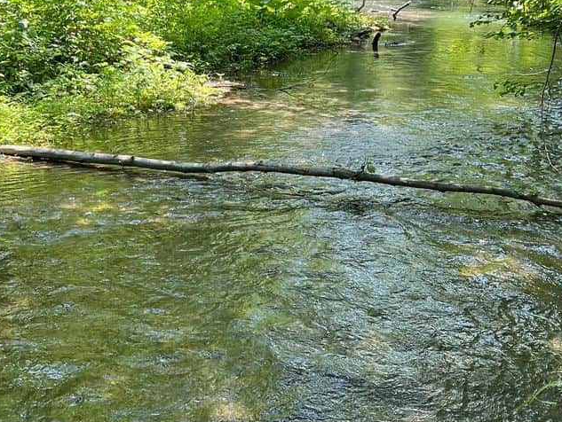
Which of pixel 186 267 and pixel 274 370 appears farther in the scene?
pixel 186 267

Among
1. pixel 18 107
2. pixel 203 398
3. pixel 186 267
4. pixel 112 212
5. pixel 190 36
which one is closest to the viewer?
pixel 203 398

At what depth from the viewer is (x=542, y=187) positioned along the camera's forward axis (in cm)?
749

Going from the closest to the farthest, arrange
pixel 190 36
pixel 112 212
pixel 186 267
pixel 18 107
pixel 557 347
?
1. pixel 557 347
2. pixel 186 267
3. pixel 112 212
4. pixel 18 107
5. pixel 190 36

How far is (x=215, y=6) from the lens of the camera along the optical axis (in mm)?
16074

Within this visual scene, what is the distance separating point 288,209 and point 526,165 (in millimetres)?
3415

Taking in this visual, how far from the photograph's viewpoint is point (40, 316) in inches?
177

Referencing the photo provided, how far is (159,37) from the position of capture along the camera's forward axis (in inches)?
515

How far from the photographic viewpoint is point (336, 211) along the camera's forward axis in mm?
6833

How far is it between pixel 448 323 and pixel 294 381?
1342 mm

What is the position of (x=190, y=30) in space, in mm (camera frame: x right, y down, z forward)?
(-2096, -4180, 14741)

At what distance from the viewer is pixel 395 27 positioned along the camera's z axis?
78.7 ft

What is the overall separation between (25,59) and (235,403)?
8.62 m

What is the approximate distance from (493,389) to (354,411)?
2.89 feet

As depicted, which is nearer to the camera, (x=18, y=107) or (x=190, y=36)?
(x=18, y=107)

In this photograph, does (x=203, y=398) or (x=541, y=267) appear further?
(x=541, y=267)

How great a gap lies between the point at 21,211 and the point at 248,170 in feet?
8.04

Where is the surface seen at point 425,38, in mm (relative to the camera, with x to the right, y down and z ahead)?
(4655, -5569, 20815)

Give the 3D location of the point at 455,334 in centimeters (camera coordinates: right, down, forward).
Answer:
(118, 84, 455)

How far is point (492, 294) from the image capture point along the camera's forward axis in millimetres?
5115

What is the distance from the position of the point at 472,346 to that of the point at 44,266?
330 cm

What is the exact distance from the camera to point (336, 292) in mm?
5096

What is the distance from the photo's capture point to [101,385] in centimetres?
381
